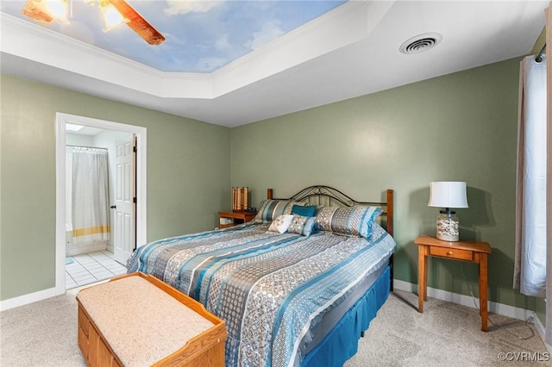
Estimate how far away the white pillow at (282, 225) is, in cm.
299.0
